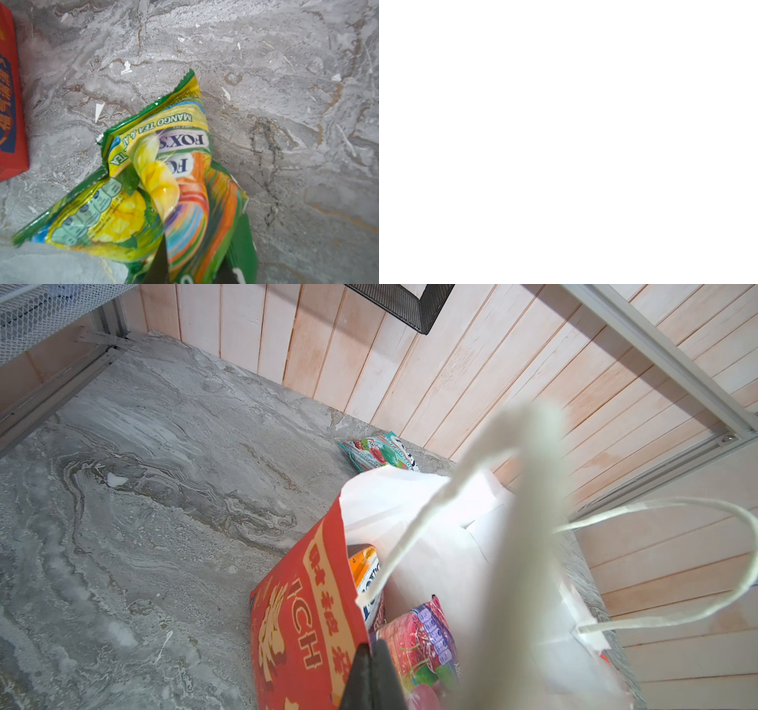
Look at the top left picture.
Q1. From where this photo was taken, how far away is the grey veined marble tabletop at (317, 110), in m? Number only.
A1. 0.117

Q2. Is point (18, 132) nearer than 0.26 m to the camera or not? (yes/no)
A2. Yes

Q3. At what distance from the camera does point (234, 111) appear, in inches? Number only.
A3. 5.1

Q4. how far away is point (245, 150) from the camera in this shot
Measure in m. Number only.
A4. 0.123

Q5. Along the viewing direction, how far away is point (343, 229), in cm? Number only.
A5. 10.3

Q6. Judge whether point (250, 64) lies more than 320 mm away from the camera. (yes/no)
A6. No

